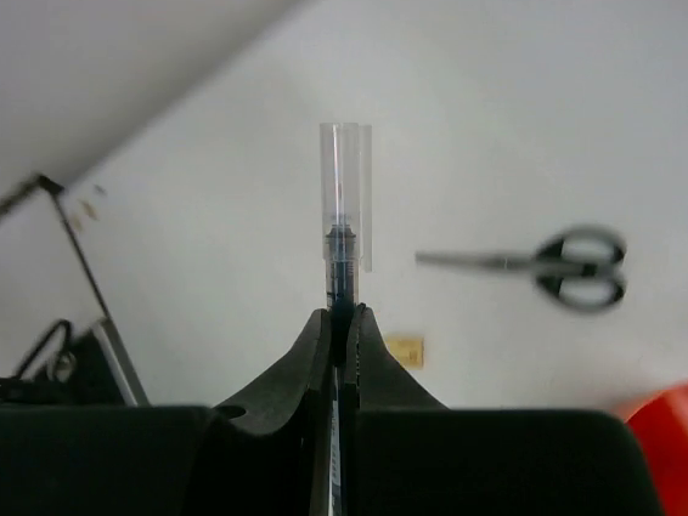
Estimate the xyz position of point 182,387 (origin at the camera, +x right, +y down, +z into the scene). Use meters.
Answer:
(-0.139, 0.113, 0.420)

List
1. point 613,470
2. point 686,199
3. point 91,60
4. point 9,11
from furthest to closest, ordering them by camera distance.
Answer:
point 91,60, point 9,11, point 686,199, point 613,470

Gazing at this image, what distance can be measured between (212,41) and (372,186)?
0.273 m

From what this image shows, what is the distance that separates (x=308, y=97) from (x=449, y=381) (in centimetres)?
31.3

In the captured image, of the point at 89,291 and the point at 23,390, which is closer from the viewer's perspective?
the point at 23,390

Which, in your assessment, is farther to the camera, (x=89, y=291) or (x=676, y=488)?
(x=89, y=291)

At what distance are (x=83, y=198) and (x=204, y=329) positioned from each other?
0.229 metres

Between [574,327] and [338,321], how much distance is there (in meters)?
0.279

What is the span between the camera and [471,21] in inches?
18.47

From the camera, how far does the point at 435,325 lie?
14.82 inches

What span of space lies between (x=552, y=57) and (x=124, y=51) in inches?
16.75

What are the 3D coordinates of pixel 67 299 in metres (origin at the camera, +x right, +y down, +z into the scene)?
(-0.275, 0.041, 0.486)

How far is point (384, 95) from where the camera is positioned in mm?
467

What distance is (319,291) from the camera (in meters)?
0.415

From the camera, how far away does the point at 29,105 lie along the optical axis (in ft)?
1.607

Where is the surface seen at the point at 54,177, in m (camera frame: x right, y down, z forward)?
(-0.333, -0.092, 0.561)

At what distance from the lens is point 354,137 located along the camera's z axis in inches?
18.07

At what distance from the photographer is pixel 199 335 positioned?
433mm

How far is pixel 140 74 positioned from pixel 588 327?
0.507 metres

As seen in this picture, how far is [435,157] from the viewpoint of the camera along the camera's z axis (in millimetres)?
428

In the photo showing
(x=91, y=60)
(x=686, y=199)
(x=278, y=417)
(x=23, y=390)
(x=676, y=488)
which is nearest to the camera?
(x=278, y=417)

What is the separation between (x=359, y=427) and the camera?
0.033 metres

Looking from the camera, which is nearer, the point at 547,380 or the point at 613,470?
the point at 613,470
